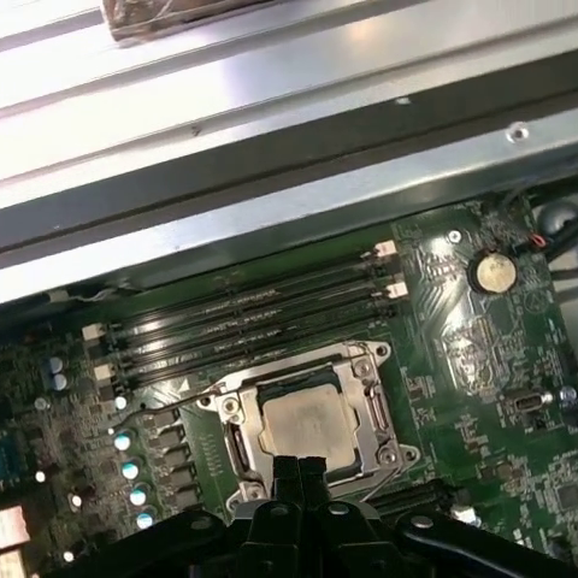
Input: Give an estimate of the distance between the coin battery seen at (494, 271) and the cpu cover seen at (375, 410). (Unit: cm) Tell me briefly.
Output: Looks like 9.2 centimetres.
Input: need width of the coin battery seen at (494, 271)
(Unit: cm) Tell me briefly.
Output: That'd be about 2.4 centimetres.
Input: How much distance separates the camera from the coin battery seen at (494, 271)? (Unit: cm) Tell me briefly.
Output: I'd say 24.1 centimetres.
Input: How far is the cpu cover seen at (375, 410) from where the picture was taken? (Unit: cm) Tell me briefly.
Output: 23.9 centimetres from the camera.
